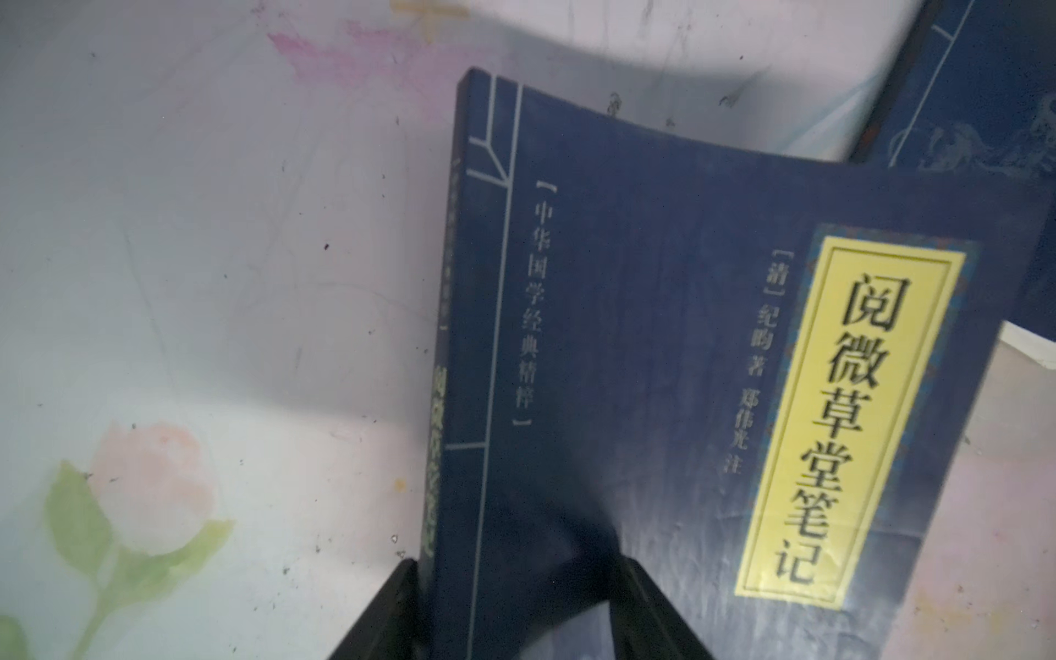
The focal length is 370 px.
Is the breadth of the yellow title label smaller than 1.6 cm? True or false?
false

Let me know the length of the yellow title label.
About 9.1 cm, I think.

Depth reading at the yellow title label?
Estimated at 9.4 cm.

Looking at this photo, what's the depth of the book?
That's 9.3 cm.

